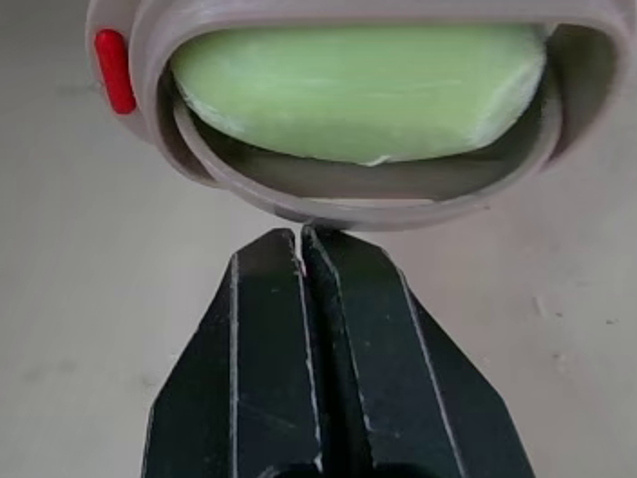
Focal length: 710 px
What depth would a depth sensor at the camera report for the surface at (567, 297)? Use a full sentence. The estimated depth of the surface at (567, 297) from the camera is 14.2 cm.
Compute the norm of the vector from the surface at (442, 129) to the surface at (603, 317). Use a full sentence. The distance from the surface at (442, 129) to the surface at (603, 317) is 7.9 cm.
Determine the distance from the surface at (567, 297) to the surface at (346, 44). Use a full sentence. The real-world distance between the surface at (567, 297) and the surface at (346, 44) is approximately 8.5 cm.
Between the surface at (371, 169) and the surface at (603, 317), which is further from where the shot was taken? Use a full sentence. Of the two, the surface at (603, 317) and the surface at (371, 169), the farther is the surface at (603, 317).
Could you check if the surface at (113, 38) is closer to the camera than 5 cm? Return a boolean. False
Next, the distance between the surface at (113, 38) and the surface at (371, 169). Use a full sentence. The straight-line distance between the surface at (113, 38) and the surface at (371, 169) is 3.5 cm.
